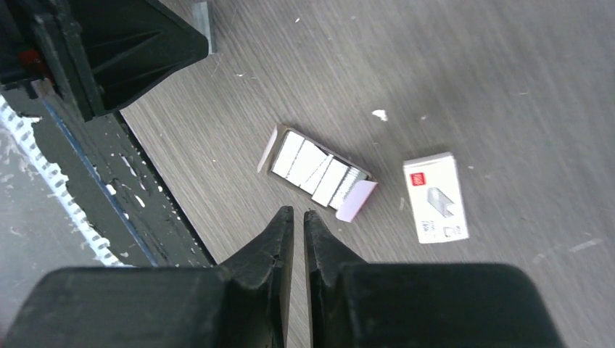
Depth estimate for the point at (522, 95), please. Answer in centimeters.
About 18.2 centimeters.
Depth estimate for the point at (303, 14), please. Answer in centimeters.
About 20.3 centimeters.
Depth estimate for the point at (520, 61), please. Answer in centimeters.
About 17.8 centimeters.
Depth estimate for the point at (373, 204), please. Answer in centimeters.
About 23.0 centimeters.
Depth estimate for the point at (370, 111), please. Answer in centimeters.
About 21.0 centimeters.
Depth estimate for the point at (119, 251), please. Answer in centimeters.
About 32.0 centimeters.
